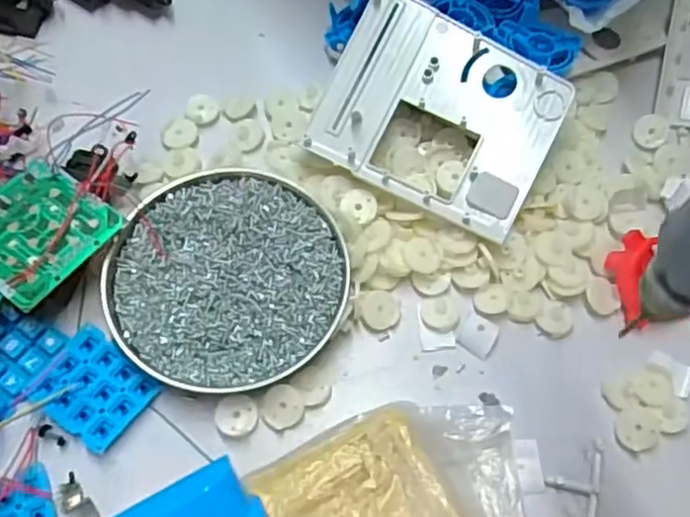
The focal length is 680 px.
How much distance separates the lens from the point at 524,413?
0.381 metres

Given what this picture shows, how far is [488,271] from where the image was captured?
409 mm

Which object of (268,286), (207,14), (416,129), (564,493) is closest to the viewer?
(564,493)

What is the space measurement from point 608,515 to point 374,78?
0.290 meters

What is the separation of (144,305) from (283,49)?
0.213 metres

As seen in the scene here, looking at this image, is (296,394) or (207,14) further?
(207,14)

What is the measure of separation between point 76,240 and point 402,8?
9.60 inches

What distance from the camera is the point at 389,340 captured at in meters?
0.400

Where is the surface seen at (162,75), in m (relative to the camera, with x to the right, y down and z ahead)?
(-0.127, -0.127, 0.483)

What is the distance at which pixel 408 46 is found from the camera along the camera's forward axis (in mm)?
432

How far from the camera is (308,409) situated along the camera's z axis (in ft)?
1.254

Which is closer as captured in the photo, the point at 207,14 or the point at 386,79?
the point at 386,79

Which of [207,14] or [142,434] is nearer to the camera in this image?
[142,434]

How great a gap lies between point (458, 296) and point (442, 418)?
0.257 feet

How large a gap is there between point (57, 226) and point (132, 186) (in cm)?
6.0

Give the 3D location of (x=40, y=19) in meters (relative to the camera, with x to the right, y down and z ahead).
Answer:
(-0.214, -0.168, 0.491)

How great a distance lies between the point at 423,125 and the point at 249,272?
0.153 meters

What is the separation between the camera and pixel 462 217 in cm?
41.2

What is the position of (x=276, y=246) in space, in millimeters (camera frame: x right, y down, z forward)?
(-41, -7, 407)

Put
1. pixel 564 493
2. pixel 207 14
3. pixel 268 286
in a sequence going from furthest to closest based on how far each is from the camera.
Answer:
1. pixel 207 14
2. pixel 268 286
3. pixel 564 493

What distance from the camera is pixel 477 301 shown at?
406 mm

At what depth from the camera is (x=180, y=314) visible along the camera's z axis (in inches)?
15.56

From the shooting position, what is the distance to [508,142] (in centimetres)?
41.7
